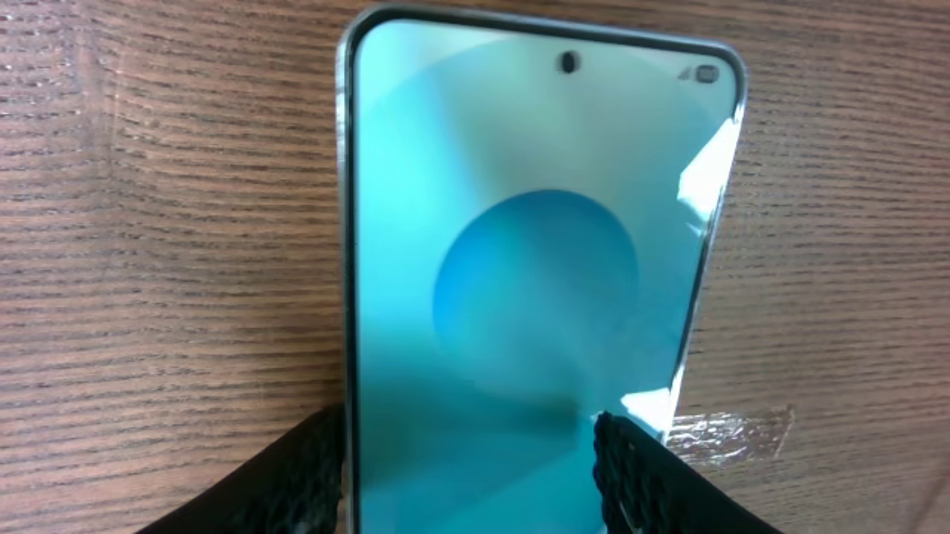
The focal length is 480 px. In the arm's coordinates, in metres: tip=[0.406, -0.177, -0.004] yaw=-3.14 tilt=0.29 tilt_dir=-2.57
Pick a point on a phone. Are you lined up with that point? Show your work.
Phone: at (539, 132)
Going straight down, the gripper lands at: (468, 433)
Gap right in the picture ≈ 0.012 m
Gap up in the picture ≈ 0.059 m
Picture right, in the arm's axes = (cos(yaw), sin(yaw)) = (cos(-3.14), sin(-3.14)) = (-1.000, -0.002)
Picture up, in the arm's axes = (-sin(yaw), cos(yaw)) = (0.002, -1.000)
Move = gap right × picture right + gap up × picture up = 0.012 × (-1.000, -0.002) + 0.059 × (0.002, -1.000) = (-0.012, -0.059) m
New position = tip + move = (0.406, -0.177) + (-0.012, -0.059) = (0.394, -0.236) m
Length of the move = √((-0.012)² + (-0.059)²) = 0.060 m
Lined up (within 0.02 m)? 0.060 ≥ 0.02, so no
